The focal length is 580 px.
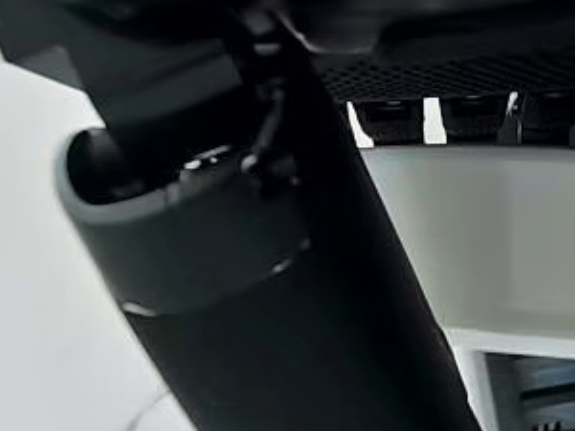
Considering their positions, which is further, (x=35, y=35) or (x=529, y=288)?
(x=529, y=288)

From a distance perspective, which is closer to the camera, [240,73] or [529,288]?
[240,73]

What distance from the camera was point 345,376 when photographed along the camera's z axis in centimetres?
6.4

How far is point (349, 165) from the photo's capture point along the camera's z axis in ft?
0.21

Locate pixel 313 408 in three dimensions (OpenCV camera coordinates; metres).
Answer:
(0.003, 0.022, 0.066)

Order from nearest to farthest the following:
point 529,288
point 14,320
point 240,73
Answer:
point 240,73
point 529,288
point 14,320

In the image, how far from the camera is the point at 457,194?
0.11m

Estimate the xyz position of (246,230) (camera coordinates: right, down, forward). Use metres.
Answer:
(-0.004, 0.002, 0.059)

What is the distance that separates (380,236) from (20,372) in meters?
0.52

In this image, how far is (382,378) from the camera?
0.07 m

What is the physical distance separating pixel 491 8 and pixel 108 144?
4.0 cm

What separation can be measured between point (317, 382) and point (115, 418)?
48.9 cm

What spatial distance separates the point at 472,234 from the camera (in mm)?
105

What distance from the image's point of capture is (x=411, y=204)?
0.359ft

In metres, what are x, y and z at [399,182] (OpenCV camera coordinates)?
(0.021, -0.006, 0.110)

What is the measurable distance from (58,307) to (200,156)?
0.51 m

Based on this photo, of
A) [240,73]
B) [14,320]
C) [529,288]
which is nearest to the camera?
[240,73]

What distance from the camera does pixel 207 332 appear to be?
0.205 feet

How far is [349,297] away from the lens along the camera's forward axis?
0.06 metres

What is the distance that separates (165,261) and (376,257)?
2.2 cm

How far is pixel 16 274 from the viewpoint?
53.7 centimetres
